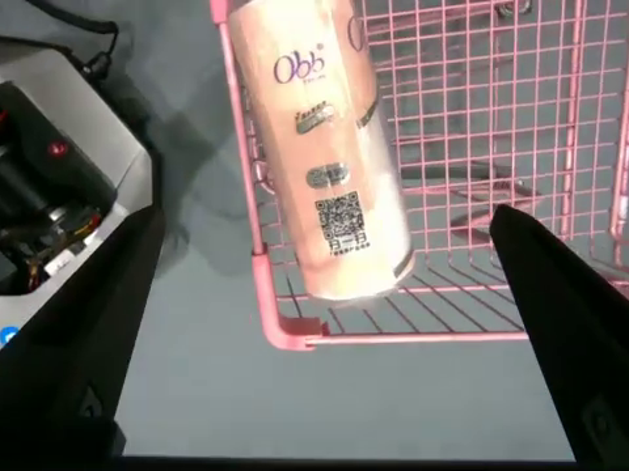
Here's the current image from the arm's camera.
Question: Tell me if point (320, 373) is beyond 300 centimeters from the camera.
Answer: No.

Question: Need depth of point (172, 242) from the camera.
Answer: Close to 99.0 centimeters.

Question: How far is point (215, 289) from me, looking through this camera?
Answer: Estimated at 103.8 centimeters.

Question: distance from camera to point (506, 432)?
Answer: 116.8 centimeters, roughly.

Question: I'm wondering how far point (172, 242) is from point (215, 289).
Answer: Roughly 15.4 centimeters in a straight line.

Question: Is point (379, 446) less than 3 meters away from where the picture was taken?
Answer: Yes.

